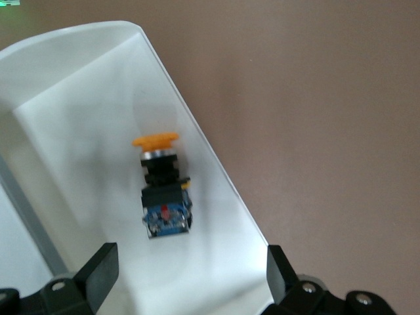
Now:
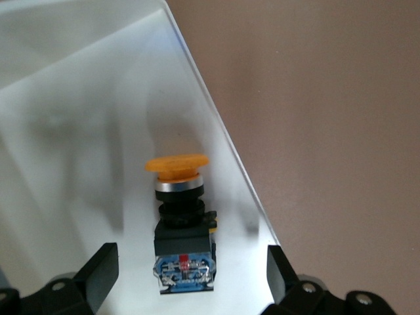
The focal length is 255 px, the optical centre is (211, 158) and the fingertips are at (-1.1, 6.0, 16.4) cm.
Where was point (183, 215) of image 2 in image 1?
[160, 175]
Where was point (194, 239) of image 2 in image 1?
[170, 193]
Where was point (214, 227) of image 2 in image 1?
[185, 183]
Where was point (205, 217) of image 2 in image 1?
[179, 178]
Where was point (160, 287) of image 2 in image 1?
[148, 233]
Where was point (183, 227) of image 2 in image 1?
[162, 185]
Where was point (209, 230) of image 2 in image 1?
[181, 185]
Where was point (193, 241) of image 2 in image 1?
[170, 195]
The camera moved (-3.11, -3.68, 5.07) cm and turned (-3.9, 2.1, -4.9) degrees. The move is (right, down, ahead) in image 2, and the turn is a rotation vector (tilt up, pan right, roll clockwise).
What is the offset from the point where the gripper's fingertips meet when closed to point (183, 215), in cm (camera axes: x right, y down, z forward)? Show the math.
In image 1: (160, 175)
Lens distortion: small
With the camera's turn undone = (160, 175) rotated by (3.9, -2.1, 4.9) degrees = (150, 153)
Parallax in y = 153 - 215 = -62 px
Pixels from centre = 153 - 158 = -5 px
Depth = (focal length * move down - pixels from centre * move ahead) / parallax = (255 * (-3.68) - (-5) * 5.07) / (-62) = (-938.4 - (-25.35)) / (-62) = -913.05 / (-62) = 14.7 cm
Right of the camera = (x - centre x) * depth / focal length = (183 - 211) * 14.7 / 255 = -1.6 cm
Down from the camera = (y - centre y) * depth / focal length = (215 - 158) * 14.7 / 255 = 3.3 cm
Offset = (right, down, depth) - fingertips = (-1.6, 3.3, 14.7) - (-1.1, 6.0, 16.4) = (-0.5, -2.7, -1.7) cm
Would the fingertips close on that exact spot? no
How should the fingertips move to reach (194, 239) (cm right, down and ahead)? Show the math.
In image 1: (170, 193)
Lens distortion: small
With the camera's turn undone = (170, 193) rotated by (3.9, -2.1, 4.9) degrees = (159, 172)
Parallax in y = 172 - 239 = -67 px
Pixels from centre = 172 - 158 = 14 px
Depth = (focal length * move down - pixels from centre * move ahead) / parallax = (255 * (-3.68) - 14 * 5.07) / (-67) = (-938.4 - 70.98) / (-67) = -1009.38 / (-67) = 15.1 cm
Right of the camera = (x - centre x) * depth / focal length = (194 - 211) * 15.1 / 255 = -1.0 cm
Down from the camera = (y - centre y) * depth / focal length = (239 - 158) * 15.1 / 255 = 4.8 cm
Offset = (right, down, depth) - fingertips = (-1.0, 4.8, 15.1) - (-1.1, 6.0, 16.4) = (0.1, -1.2, -1.3) cm
Would the fingertips close on that exact spot? maybe
